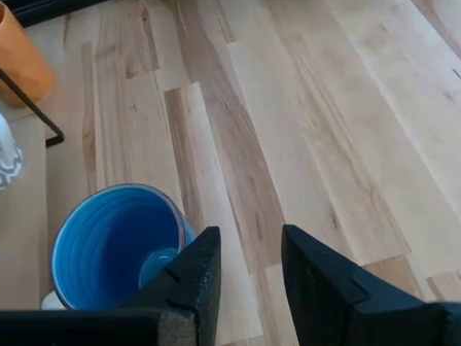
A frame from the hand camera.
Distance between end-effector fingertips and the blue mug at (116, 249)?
0.18m.

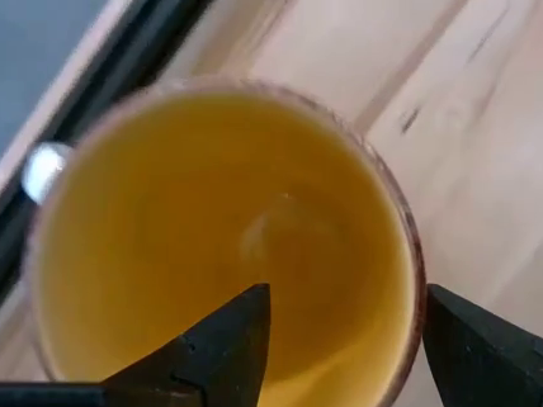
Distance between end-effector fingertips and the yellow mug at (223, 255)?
0.07m.

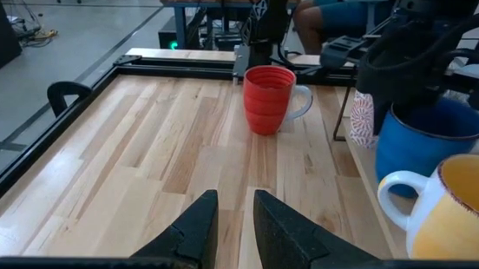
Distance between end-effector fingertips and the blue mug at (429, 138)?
0.27m.

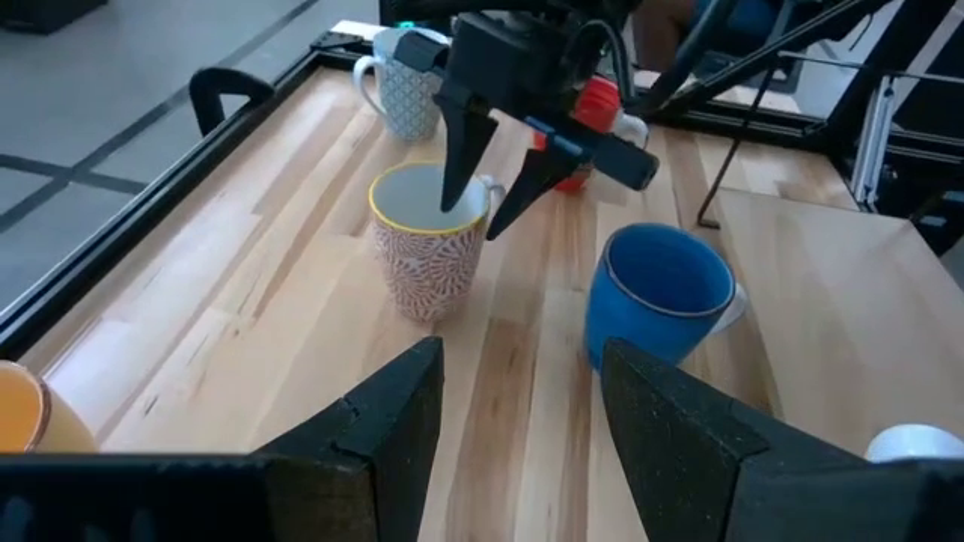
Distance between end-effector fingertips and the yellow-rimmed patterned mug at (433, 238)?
0.22m.

